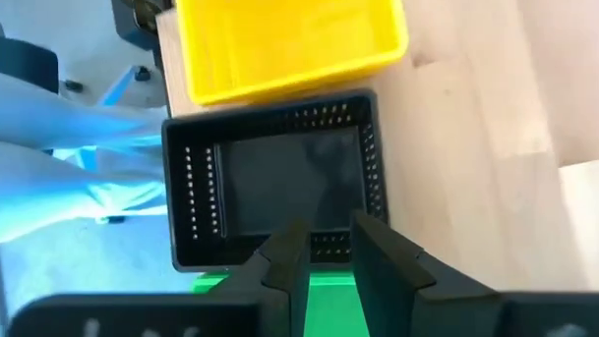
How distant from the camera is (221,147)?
292mm

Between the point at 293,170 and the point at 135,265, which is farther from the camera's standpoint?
the point at 135,265

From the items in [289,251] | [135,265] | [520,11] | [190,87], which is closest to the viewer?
[289,251]

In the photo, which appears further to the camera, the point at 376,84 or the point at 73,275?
the point at 73,275

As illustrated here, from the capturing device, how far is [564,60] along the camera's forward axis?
26.0 cm

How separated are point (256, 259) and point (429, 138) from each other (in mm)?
257

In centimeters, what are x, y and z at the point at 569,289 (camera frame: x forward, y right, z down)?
(25.8, 22.7, 10.2)

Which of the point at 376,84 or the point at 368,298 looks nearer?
the point at 368,298

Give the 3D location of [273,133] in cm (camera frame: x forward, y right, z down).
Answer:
(27.2, -2.2, -3.0)

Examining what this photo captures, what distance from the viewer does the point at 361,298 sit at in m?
0.091

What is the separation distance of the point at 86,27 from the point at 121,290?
112.2cm

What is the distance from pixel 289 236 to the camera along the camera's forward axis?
8.3 centimetres

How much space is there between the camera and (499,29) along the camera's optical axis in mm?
272

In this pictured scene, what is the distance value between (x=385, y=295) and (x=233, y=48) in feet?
0.860

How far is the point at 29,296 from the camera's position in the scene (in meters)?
1.427

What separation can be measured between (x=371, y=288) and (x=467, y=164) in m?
0.238

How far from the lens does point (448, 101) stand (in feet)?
0.925

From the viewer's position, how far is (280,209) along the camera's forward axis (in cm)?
27.9

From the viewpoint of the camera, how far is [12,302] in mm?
1451

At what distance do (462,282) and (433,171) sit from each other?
0.243m

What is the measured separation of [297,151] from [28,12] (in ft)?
5.935

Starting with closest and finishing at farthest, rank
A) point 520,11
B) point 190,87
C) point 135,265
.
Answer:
point 190,87 < point 520,11 < point 135,265

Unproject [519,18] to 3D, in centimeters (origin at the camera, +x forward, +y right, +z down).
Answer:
(26.8, 19.0, -13.0)
